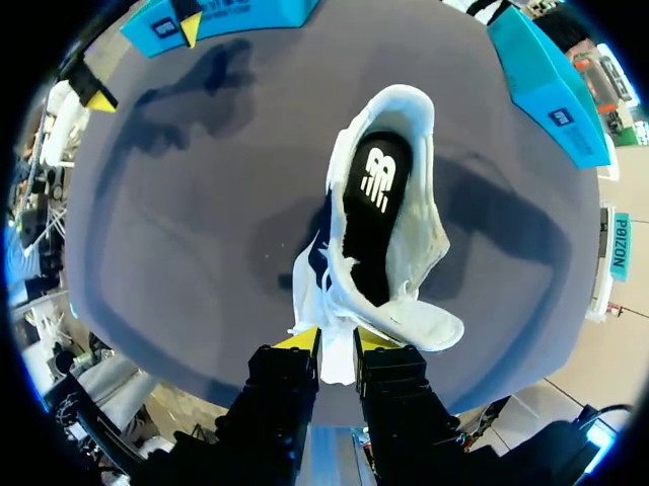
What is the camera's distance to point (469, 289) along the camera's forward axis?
0.259 m

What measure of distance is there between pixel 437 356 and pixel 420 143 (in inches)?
11.31

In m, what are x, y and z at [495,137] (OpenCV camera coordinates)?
(0.252, -0.181, 0.239)

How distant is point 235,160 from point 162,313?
24.4 cm

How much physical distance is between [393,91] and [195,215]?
24.8 cm

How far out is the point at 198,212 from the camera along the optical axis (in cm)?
21.9

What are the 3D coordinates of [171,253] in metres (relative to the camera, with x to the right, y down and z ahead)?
(-0.221, 0.006, 0.220)

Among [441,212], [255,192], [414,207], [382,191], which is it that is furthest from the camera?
[441,212]

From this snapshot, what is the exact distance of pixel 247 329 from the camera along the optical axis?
0.239 metres

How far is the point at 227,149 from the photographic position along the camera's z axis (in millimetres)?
214

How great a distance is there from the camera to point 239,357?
242mm

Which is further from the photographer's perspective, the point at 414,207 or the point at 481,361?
the point at 481,361

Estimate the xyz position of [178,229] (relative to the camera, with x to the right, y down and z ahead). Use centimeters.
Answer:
(-20.6, -2.5, 21.8)

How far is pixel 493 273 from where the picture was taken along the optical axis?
261 mm

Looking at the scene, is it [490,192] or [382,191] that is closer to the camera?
[382,191]

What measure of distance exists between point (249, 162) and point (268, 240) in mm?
95

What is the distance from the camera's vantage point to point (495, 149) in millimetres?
242

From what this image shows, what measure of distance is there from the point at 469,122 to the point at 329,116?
209 mm

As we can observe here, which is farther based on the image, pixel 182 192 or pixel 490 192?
pixel 490 192

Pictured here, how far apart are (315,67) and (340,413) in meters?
0.511

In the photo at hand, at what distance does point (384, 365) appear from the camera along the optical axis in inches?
2.88

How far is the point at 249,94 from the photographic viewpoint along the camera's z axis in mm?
207

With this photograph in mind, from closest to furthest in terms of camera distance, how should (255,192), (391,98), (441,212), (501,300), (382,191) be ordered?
(391,98) < (382,191) < (255,192) < (441,212) < (501,300)
